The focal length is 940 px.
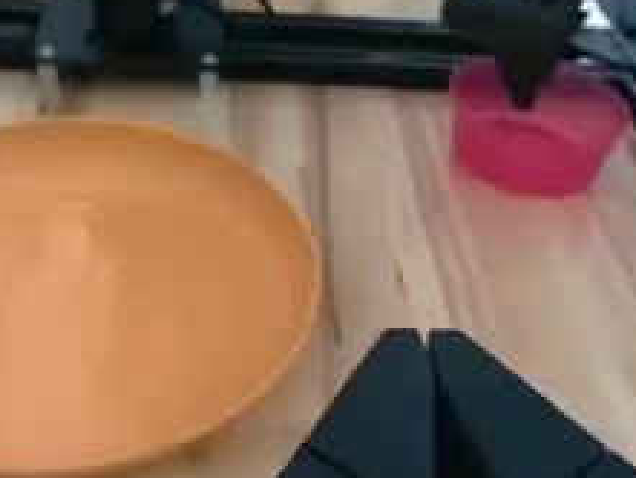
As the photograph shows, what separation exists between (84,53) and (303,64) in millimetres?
150

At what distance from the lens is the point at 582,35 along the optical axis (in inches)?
28.84

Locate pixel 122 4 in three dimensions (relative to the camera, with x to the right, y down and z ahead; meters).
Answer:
(-0.130, -0.156, 0.625)

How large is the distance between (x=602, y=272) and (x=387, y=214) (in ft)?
0.428

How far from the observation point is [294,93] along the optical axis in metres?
0.659

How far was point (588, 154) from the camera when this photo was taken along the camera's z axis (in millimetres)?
580

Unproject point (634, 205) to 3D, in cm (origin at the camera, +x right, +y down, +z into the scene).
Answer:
(20.4, -2.1, 59.5)

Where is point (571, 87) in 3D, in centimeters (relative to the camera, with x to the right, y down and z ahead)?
(16.8, -10.0, 61.2)

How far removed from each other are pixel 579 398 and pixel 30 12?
466mm

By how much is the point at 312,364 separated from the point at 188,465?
0.275ft

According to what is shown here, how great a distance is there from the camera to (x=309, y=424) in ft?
1.417

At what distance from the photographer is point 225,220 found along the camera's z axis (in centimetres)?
51.6

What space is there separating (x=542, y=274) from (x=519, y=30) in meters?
0.163

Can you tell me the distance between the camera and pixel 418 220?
560 mm

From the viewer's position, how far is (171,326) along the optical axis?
0.462m

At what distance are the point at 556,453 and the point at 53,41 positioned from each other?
602 millimetres

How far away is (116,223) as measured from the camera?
20.43 inches

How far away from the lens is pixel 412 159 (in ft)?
2.003
